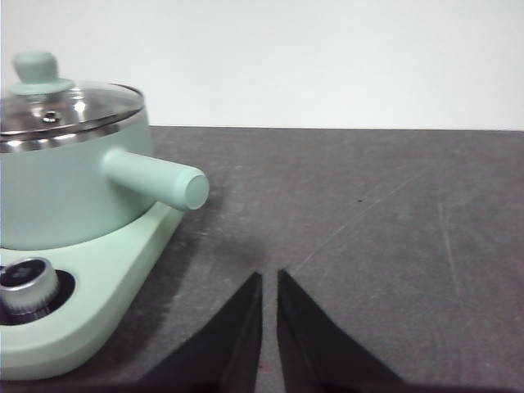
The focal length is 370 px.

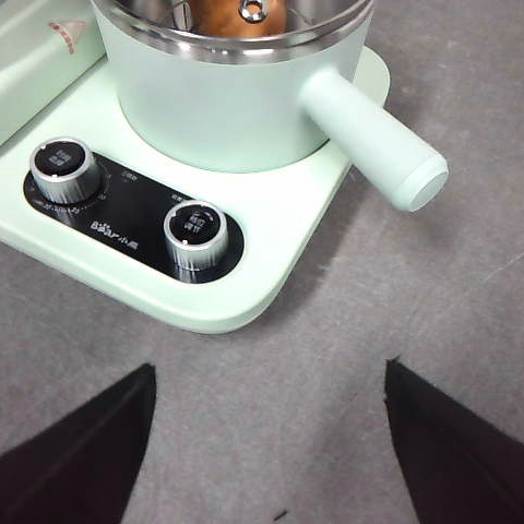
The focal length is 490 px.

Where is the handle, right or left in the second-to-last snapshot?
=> Left.
